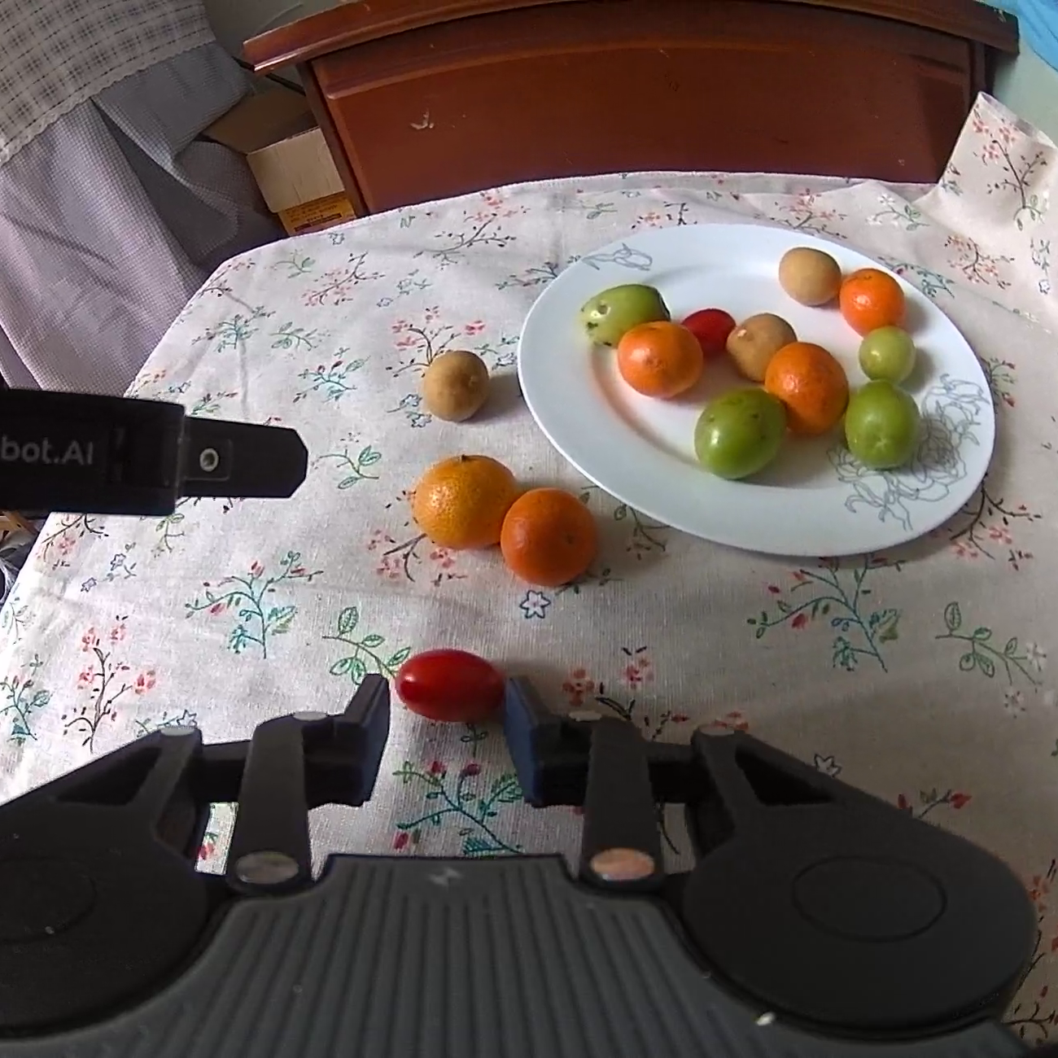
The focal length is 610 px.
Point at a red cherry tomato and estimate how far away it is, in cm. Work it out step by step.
Pixel: (449, 684)
Opposite edges: (447, 722), (451, 648)
Span in the image = √((451 - 447)² + (722 - 648)²) = 74 px
True span ≈ 2.0 cm
Distance = focal length · true span / span in the image = 610 · 2.0 / 74 = 16.5 cm
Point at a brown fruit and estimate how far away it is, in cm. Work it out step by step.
Pixel: (456, 384)
Opposite edges: (455, 350), (455, 421)
Span in the image = 421 - 350 = 71 px
True span ≈ 2.9 cm
Distance = focal length · true span / span in the image = 610 · 2.9 / 71 = 24.9 cm
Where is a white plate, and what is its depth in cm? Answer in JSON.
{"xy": [762, 521], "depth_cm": 17.0}
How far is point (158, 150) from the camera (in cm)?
42.3
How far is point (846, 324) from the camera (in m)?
0.214
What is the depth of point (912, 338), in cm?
19.4
